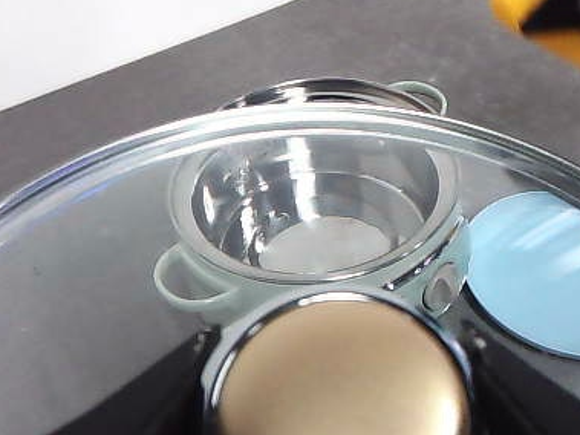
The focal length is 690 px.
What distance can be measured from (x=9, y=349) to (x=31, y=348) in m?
0.019

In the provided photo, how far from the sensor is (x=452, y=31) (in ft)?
2.944

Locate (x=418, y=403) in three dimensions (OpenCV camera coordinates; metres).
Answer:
(0.018, 0.026, 0.098)

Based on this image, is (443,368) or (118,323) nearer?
(443,368)

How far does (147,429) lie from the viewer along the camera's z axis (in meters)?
0.094

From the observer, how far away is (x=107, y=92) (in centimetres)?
90.3

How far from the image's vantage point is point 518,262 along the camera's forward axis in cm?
62.2

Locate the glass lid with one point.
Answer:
(35, 279)

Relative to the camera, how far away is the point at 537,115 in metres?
0.764

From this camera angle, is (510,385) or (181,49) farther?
(181,49)

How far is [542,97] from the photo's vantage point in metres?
0.785

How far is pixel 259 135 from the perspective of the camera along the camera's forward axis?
22.8cm

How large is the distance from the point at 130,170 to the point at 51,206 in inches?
0.97

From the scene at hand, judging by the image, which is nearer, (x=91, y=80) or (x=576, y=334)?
(x=576, y=334)

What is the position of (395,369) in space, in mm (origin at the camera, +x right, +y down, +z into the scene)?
(15, 22, 101)

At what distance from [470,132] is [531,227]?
1.530ft

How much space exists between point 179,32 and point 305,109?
780 millimetres

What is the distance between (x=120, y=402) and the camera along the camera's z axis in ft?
0.330
